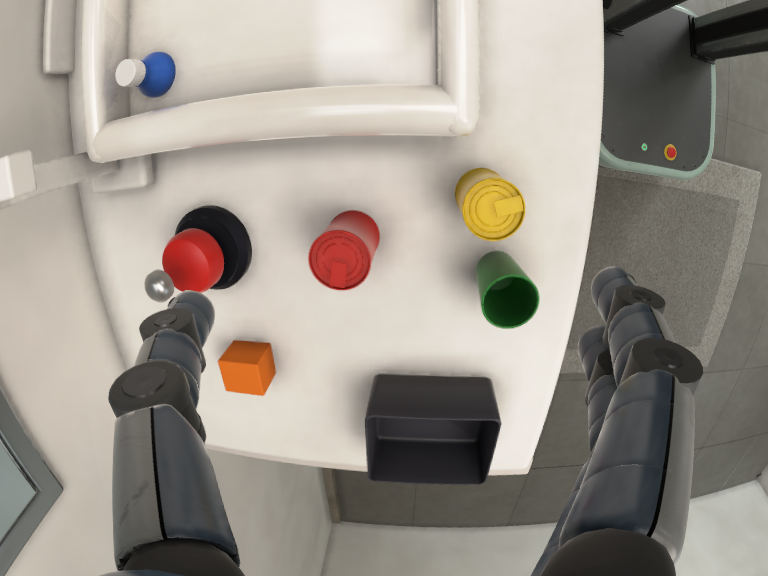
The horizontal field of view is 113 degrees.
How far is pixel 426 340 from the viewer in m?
0.449

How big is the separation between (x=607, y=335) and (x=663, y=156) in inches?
45.06

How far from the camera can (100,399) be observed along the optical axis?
1.498ft

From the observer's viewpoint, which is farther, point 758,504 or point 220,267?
point 758,504

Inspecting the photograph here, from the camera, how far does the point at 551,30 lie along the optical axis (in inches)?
11.65

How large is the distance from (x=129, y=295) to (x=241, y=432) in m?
0.268

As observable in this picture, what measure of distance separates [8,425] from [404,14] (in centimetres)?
58.9

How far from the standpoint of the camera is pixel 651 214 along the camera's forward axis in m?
1.188

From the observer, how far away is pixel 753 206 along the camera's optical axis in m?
1.100

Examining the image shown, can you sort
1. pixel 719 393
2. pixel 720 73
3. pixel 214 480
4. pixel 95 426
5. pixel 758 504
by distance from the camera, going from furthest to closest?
pixel 758 504 > pixel 719 393 > pixel 720 73 > pixel 95 426 > pixel 214 480

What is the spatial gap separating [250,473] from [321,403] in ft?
2.292

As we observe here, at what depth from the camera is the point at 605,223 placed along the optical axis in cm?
122.7

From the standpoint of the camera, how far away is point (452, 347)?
0.450 m

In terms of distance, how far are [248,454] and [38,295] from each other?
408mm

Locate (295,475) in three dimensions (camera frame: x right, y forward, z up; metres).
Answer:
(-0.361, 1.430, -0.764)

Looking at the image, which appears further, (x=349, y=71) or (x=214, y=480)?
(x=349, y=71)

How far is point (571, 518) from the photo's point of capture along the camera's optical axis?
0.142 ft

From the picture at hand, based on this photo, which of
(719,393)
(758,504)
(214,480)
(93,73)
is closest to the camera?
(214,480)

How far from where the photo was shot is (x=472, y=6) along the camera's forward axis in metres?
0.221

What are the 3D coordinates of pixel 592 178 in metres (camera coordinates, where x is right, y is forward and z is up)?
(0.218, 0.354, 0.114)

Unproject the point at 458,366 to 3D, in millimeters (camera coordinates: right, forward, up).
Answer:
(91, 460, -95)

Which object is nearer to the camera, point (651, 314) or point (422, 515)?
point (651, 314)

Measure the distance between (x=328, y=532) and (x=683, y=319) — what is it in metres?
2.221
